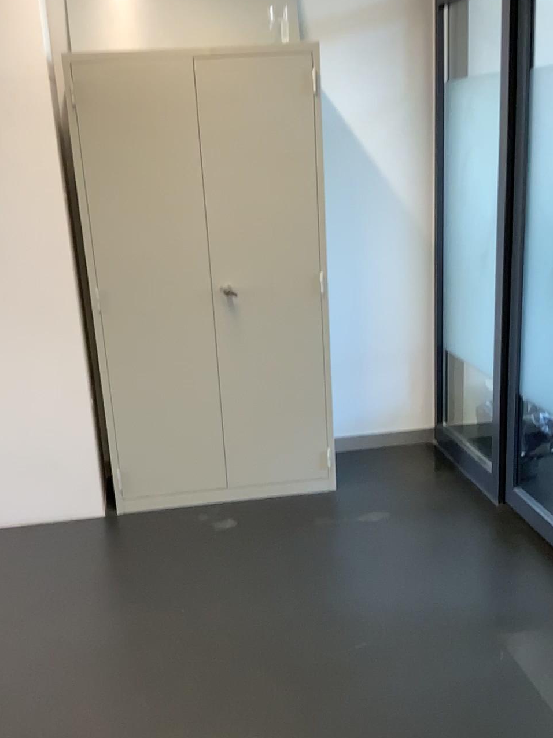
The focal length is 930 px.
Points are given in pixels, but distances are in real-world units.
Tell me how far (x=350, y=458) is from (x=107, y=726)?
236cm

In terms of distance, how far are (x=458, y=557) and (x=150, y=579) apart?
116 cm

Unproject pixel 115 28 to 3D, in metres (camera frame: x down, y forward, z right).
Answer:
(-1.49, 4.15, -0.70)

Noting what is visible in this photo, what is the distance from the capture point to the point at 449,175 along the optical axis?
4439mm

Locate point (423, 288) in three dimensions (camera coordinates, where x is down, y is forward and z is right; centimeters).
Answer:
(-39, 460, 73)

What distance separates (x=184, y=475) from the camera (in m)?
4.10

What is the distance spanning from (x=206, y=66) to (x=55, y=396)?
1477 mm

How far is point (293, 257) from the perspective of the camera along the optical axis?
12.9ft

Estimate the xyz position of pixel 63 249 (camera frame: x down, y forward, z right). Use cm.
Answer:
(-49, 382, -87)

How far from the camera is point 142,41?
13.7ft

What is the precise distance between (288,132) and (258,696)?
2233 millimetres

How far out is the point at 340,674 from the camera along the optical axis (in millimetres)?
2738

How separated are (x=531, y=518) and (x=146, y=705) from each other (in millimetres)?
1805

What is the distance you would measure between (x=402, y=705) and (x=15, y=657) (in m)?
1.25

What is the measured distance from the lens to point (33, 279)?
12.5 feet

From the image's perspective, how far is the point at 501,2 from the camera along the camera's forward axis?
11.1 ft

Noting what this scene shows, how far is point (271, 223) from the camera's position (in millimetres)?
3885

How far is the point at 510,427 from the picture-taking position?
13.3 ft

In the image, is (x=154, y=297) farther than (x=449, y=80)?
No
